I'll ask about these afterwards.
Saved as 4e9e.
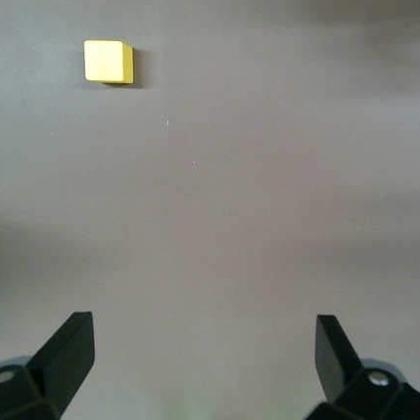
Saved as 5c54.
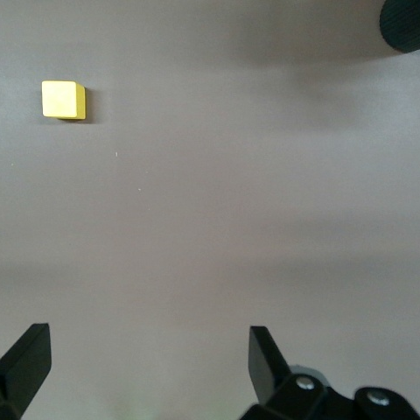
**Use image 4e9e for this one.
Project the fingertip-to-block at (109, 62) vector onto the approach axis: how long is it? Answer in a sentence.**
The fingertips would come level with the block at (109, 62) after a forward move of 34.6 centimetres.

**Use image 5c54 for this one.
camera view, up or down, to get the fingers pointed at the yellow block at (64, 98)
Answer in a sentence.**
To line up on the yellow block at (64, 98), the camera view shows the gripper should go up.

